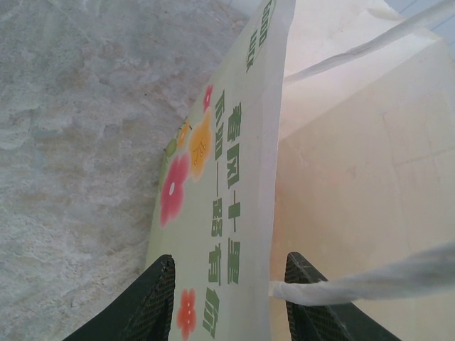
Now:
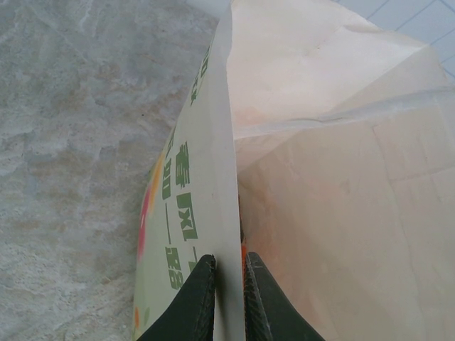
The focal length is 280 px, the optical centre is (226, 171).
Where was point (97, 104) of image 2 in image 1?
[100, 82]
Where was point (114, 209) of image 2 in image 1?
[117, 184]
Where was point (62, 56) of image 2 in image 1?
[66, 35]
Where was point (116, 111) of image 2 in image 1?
[119, 90]
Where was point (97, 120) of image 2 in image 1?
[101, 98]
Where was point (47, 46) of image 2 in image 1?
[52, 24]
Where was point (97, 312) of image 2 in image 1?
[102, 281]
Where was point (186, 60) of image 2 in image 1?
[188, 42]
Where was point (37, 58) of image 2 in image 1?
[41, 36]
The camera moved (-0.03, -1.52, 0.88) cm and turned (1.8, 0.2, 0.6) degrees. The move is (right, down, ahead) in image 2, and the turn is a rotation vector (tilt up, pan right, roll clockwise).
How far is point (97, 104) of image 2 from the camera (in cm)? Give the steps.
Match in image 1: (100, 82)
Lens distortion: small
Corrected for the turn = (100, 82) rotated by (-1.8, -0.2, -0.6) degrees = (99, 93)
Parallax in y = 93 - 104 = -11 px
Pixels from centre = 93 - 171 = -78 px
Depth = (focal length * move down - pixels from centre * move ahead) / parallax = (280 * (-1.52) - (-78) * 0.88) / (-11) = (-425.6 - (-68.64)) / (-11) = -356.96 / (-11) = 32.5 cm
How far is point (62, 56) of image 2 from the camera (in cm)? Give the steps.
Match in image 1: (66, 35)
Lens distortion: small
Corrected for the turn = (66, 35) rotated by (-1.8, -0.2, -0.6) degrees = (66, 47)
Parallax in y = 47 - 56 = -9 px, too small to triangulate
Estimated depth ≈ 33.4 cm
